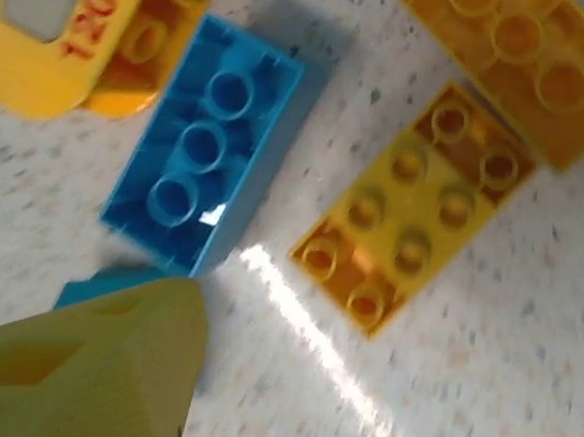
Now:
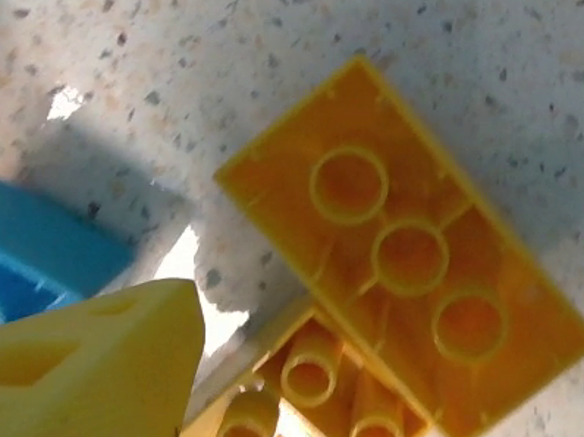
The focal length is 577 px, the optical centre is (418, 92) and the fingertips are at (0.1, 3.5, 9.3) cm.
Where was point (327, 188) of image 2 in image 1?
out of view
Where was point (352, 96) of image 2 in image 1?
out of view
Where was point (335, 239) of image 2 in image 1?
[466, 31]
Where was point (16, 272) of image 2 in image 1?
[264, 53]
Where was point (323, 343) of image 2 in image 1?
[459, 103]
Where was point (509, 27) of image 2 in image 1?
out of view
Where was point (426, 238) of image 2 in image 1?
[529, 26]
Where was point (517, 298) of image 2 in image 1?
out of view
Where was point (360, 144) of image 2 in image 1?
out of view
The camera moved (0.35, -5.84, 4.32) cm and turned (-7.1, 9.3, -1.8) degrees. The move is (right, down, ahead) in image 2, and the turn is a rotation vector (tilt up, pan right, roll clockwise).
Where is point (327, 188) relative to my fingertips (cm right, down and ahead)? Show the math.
Match in image 1: out of view, so can't triangulate
Depth ≈ 9.6 cm
Right of the camera = (x − centre x) × depth ÷ focal length = (327 − 418) × 9.6 ÷ 577 = -1.5 cm
Down from the camera = (y − centre y) × depth ÷ focal length = (188 − 92) × 9.6 ÷ 577 = 1.6 cm
Offset = (right, down, depth) − fingertips = (-1.5, 1.6, 9.6) − (0.1, 3.5, 9.3) = (-1.6, -1.9, 0.3) cm
Would closing now pinch that exact spot? maybe
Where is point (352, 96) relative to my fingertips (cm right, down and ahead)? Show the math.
Match in image 1: out of view, so can't triangulate
Depth ≈ 9.3 cm
Right of the camera = (x − centre x) × depth ÷ focal length = (352 − 418) × 9.3 ÷ 577 = -1.1 cm
Down from the camera = (y − centre y) × depth ÷ focal length = (96 − 92) × 9.3 ÷ 577 = 0.1 cm
Offset = (right, down, depth) − fingertips = (-1.1, 0.1, 9.3) − (0.1, 3.5, 9.3) = (-1.2, -3.4, 0.0) cm
Would closing now pinch that exact spot? no
